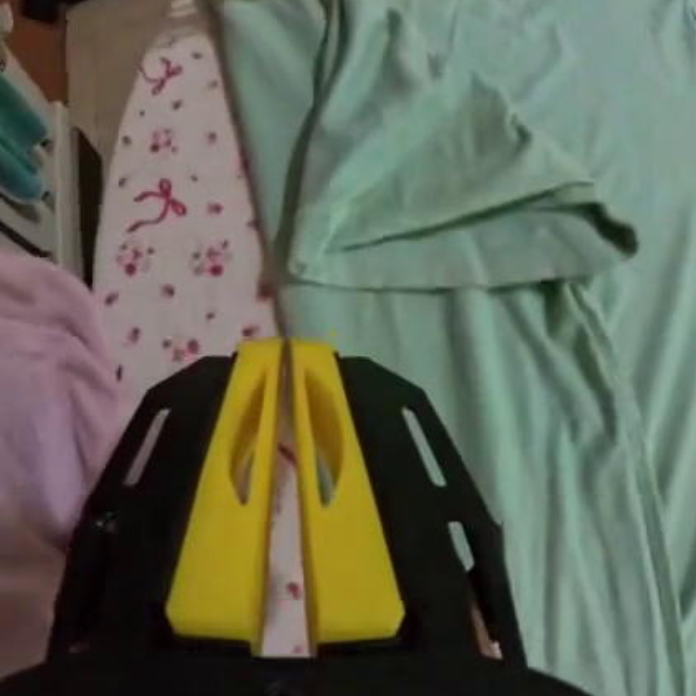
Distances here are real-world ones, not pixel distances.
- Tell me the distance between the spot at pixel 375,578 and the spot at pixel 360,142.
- 19.5 centimeters.
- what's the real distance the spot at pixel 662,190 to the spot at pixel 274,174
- 21.1 centimeters.
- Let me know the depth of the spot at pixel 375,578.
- 6.6 centimeters.
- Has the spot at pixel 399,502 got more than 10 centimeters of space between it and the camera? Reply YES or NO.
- NO.
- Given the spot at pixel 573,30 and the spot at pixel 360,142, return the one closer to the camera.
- The spot at pixel 360,142.
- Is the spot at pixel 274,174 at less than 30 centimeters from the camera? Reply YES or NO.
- YES.
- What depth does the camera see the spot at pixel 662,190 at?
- 22.2 centimeters.
